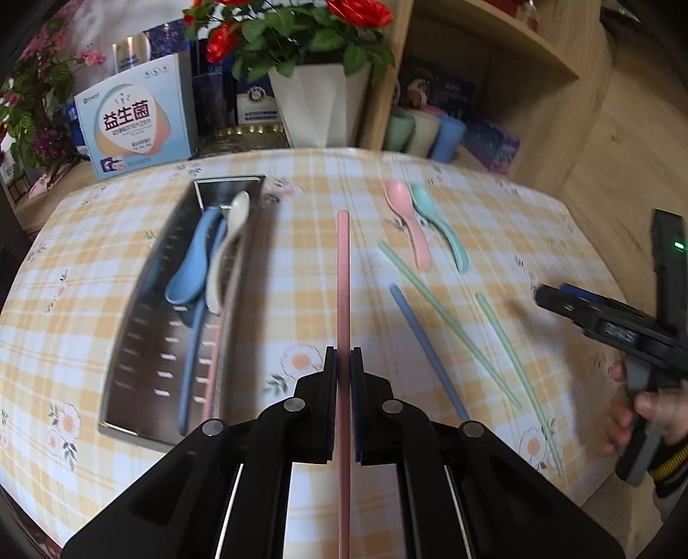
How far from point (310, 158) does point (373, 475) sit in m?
0.414

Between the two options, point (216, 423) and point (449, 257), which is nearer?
point (216, 423)

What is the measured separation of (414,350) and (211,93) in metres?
0.638

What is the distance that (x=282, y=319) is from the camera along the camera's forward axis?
21.7 cm

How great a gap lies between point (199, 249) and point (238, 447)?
216 millimetres

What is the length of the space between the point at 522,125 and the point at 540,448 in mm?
701

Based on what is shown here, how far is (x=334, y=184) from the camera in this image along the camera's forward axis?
0.355m

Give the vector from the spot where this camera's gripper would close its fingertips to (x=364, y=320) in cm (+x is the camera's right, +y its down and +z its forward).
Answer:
(2.0, -0.4, 9.6)

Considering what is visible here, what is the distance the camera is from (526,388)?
7.79 inches

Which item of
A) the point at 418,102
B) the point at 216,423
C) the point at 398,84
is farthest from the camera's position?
the point at 418,102

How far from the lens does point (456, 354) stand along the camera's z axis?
0.216 metres

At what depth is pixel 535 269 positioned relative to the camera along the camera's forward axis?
0.309 metres

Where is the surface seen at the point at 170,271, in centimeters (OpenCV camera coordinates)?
(-17.0, -1.4, 22.2)

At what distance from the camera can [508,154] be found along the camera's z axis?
51.9 centimetres

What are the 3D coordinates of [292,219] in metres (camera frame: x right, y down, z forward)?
(-0.058, -0.076, 0.297)

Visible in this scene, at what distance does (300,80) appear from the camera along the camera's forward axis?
29.6cm

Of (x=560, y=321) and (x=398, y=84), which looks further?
(x=398, y=84)

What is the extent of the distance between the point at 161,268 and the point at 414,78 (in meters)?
0.624

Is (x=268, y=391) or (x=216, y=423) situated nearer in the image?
(x=216, y=423)

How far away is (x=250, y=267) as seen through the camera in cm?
24.6

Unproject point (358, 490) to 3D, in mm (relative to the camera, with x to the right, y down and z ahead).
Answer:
(11, 140, 141)

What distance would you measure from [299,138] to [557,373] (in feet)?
1.680

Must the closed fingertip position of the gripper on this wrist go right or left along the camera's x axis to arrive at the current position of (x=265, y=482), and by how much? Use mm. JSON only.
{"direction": "left", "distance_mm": 18}

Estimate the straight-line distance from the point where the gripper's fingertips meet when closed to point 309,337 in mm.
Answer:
84

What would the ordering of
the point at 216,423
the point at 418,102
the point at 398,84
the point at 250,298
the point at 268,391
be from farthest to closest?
the point at 418,102
the point at 398,84
the point at 250,298
the point at 268,391
the point at 216,423

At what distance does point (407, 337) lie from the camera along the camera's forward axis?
0.221m

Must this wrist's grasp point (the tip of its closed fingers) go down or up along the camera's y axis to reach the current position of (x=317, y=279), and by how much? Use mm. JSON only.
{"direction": "up", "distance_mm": 40}
